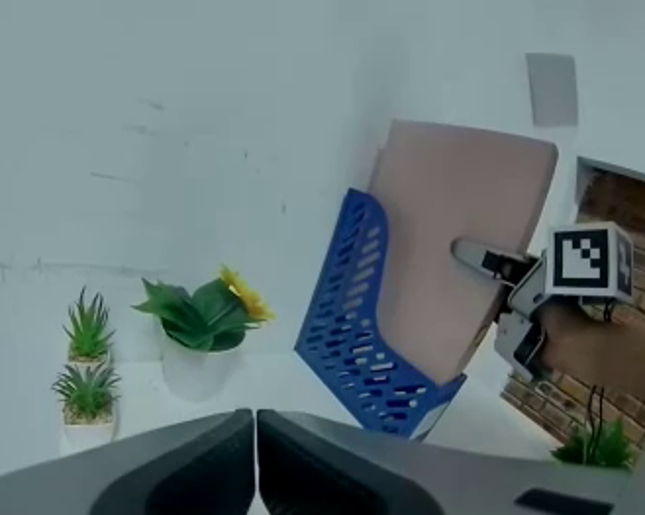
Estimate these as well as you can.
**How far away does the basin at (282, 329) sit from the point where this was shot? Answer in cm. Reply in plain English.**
I can't answer that: there isn't a basin in the photo.

**Find any holder and give the pixel.**
(365, 322)

